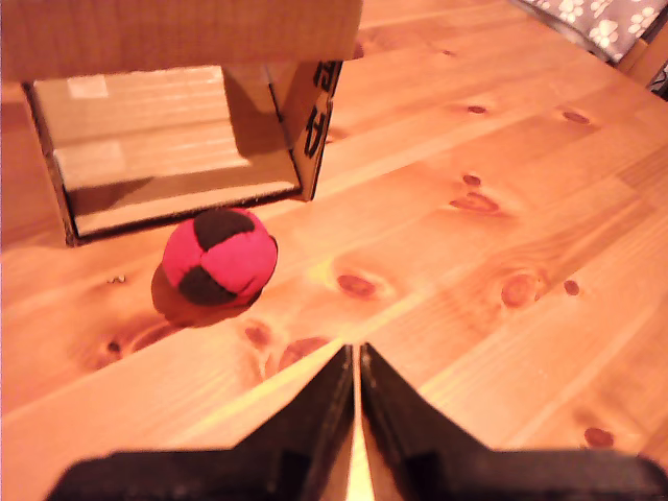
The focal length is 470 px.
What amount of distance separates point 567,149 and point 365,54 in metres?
0.211

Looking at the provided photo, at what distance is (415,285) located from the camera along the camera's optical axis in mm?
295

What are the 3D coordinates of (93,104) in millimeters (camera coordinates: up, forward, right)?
(85, 270, -139)

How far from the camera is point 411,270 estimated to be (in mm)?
302

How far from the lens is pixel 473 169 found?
0.382 m

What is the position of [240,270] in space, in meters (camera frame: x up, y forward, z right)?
(-0.008, 0.232, -0.048)

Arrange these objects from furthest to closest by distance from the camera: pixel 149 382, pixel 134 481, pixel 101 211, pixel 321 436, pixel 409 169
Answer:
1. pixel 409 169
2. pixel 101 211
3. pixel 149 382
4. pixel 321 436
5. pixel 134 481

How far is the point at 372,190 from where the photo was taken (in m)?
0.343

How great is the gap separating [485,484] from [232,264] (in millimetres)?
189

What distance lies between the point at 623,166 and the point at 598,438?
0.278m

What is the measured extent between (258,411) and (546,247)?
233 mm

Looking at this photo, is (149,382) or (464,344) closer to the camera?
(149,382)

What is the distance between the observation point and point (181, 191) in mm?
285

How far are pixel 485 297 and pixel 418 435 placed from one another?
0.767ft

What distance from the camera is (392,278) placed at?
11.63 inches

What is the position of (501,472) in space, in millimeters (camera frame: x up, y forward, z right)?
(-25, 54, 19)

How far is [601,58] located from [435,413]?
2.147 ft

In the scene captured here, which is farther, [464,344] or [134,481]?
[464,344]

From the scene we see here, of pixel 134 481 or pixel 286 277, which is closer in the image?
pixel 134 481

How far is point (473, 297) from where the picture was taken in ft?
0.976

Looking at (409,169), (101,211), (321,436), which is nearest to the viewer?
(321,436)

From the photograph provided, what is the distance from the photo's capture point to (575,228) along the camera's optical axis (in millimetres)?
360

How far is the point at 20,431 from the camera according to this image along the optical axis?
0.204m
